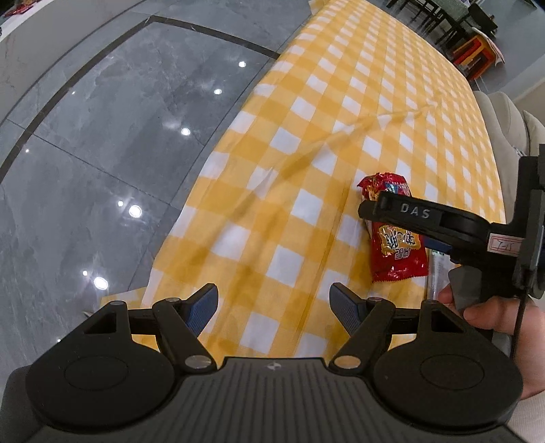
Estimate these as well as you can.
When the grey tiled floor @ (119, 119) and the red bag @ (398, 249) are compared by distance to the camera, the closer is the red bag.
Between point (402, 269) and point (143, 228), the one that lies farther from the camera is point (143, 228).
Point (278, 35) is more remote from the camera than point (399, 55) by 50.5 cm.
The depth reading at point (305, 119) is 27.6 cm.
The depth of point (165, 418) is 3.9 cm.
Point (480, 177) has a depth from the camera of 40.2 cm.
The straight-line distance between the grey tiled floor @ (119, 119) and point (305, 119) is 64.1 cm.
